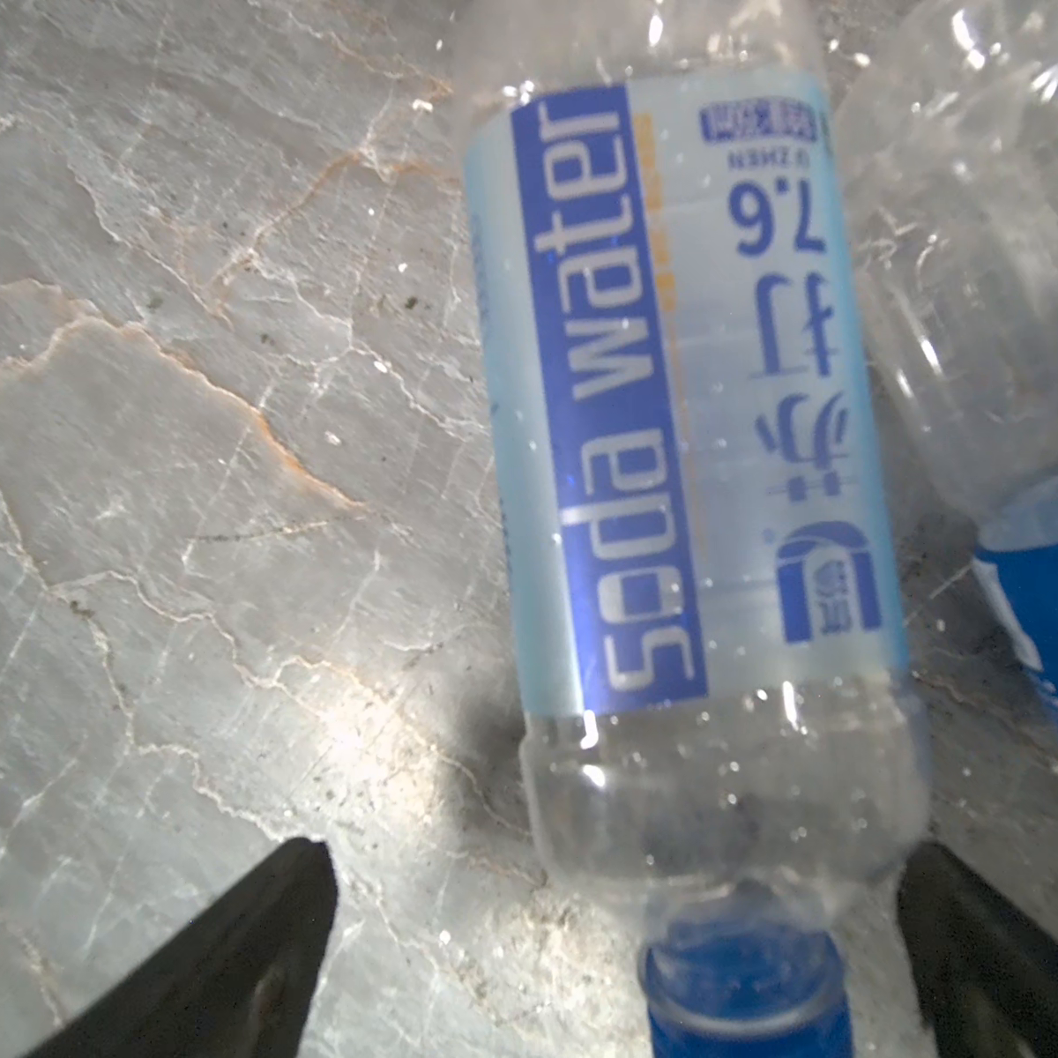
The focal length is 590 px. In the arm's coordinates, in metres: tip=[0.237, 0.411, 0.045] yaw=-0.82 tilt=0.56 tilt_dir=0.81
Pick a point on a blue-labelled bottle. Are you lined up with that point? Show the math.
Blue-labelled bottle: at (621, 428)
Going straight down, the gripper lands at: (615, 794)
Offset right in the image ≈ 0.003 m
Offset up in the image ≈ 0.060 m
Image right, in the arm's axes = (cos(yaw), sin(yaw)) = (cos(-0.82), sin(-0.82)) = (0.682, -0.731)
Image up, in the arm's axes = (-sin(yaw), cos(yaw)) = (0.731, 0.682)
Move = offset right × image right + offset up × image up = 0.003 × (0.682, -0.731) + 0.060 × (0.731, 0.682) = (0.046, 0.039) m
New position = tip + move = (0.237, 0.411) + (0.046, 0.039) = (0.283, 0.450) m
Distance to move = √(0.046² + 0.039²) = 0.060 m
Lined up (within 0.02 m)? 0.060 ≥ 0.02, so no
